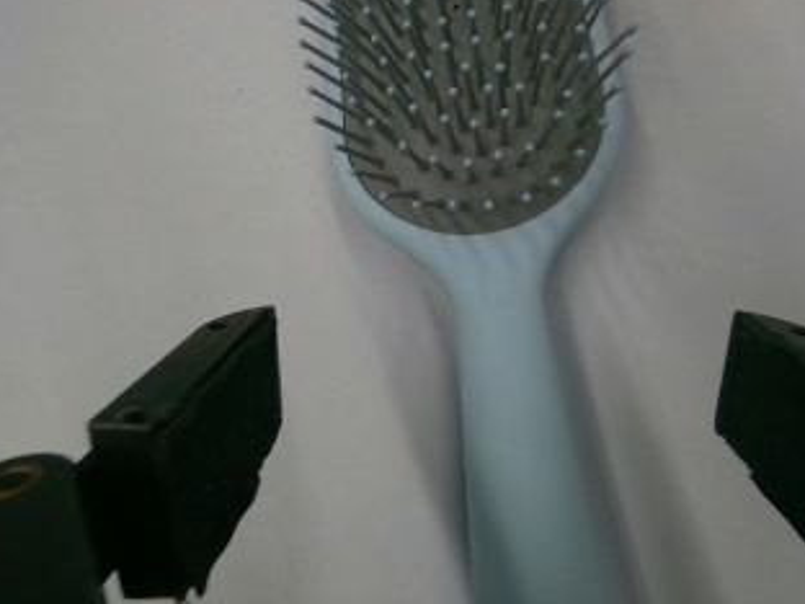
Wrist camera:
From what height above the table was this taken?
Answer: 14.1 cm.
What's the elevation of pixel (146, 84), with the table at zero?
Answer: 0.0 cm.
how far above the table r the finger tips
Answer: 2.9 cm.
